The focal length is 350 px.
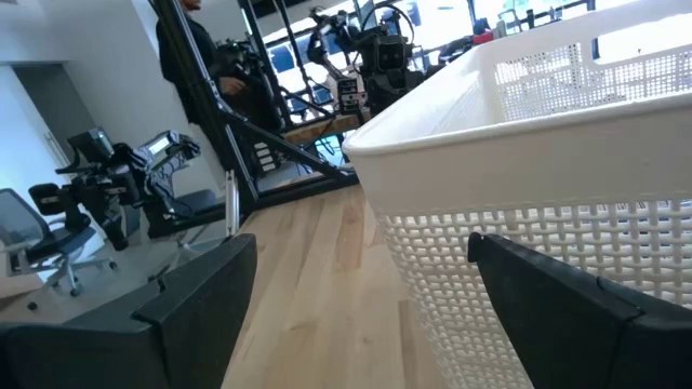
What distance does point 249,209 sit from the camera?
822mm

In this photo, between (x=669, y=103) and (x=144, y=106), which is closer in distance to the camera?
(x=669, y=103)

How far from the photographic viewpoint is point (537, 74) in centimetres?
30.5

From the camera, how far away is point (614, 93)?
293 mm

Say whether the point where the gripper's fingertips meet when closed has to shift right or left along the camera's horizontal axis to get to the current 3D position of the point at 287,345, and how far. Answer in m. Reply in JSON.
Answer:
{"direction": "left", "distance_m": 0.072}

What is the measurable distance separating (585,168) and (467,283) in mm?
66

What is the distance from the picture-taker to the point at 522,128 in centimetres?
10.4

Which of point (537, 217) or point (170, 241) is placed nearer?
point (537, 217)

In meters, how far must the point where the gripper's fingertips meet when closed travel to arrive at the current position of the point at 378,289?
0.315

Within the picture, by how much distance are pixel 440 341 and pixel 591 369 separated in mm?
115

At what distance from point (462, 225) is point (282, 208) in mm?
677

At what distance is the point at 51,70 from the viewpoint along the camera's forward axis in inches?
142.43

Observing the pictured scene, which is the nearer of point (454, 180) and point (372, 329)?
point (454, 180)

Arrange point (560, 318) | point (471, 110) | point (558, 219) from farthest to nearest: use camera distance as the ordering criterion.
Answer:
point (471, 110), point (558, 219), point (560, 318)

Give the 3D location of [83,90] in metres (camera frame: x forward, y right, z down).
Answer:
(3.720, -2.788, -1.123)

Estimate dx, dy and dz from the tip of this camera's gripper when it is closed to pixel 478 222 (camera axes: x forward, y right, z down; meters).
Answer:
(0.020, 0.038, -0.009)

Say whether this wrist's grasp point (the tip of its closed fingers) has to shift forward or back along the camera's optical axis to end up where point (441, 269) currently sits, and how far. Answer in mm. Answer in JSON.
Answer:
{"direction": "forward", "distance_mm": 39}

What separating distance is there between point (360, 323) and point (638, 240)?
294 mm

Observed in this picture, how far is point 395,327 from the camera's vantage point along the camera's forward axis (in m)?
0.347

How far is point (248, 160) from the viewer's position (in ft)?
2.672

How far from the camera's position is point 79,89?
3.724m

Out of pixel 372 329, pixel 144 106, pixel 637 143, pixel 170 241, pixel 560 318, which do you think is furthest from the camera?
pixel 144 106

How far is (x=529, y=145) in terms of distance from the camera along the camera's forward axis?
10.5 centimetres

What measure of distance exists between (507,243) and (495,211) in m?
0.028

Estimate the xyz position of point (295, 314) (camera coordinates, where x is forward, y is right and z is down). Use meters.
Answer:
(0.413, -0.058, 0.140)

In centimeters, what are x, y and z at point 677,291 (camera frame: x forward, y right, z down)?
(11.6, 11.0, 3.2)

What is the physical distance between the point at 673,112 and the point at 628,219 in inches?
1.41
